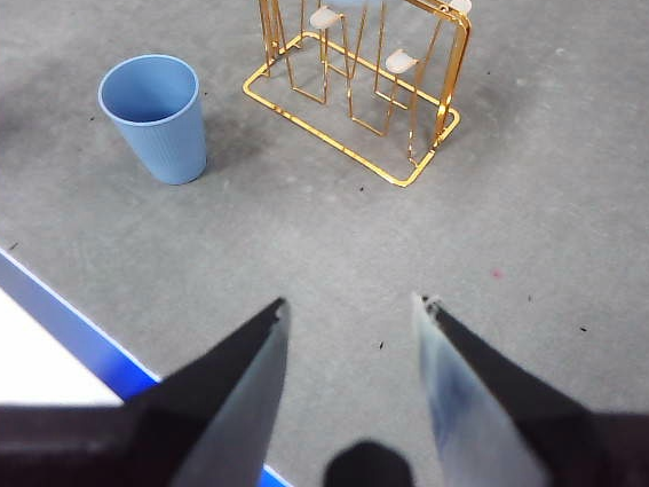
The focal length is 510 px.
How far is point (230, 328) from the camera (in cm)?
44.9
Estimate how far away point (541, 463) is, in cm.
6.9
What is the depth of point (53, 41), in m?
0.609
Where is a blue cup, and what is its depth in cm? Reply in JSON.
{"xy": [150, 92], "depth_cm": 49.2}
